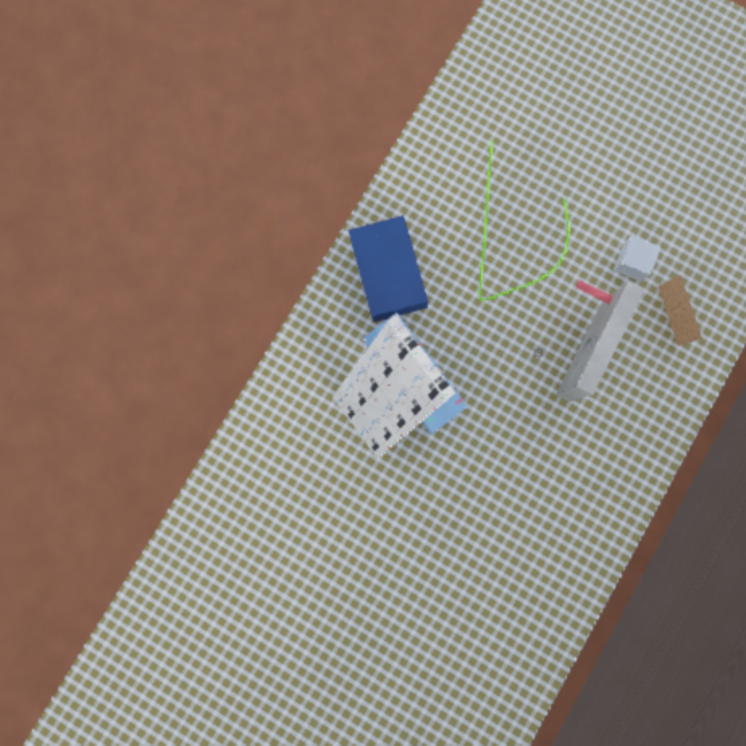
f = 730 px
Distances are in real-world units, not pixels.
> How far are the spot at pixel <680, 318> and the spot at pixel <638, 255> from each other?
3.9 in
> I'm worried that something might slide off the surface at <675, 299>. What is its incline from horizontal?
79°
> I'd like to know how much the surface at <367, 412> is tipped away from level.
65°
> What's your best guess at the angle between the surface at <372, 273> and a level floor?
0°
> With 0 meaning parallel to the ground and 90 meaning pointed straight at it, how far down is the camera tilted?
83°
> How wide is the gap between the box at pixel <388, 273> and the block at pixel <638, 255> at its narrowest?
10.2 in
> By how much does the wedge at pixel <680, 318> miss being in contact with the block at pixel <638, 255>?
0.9 in
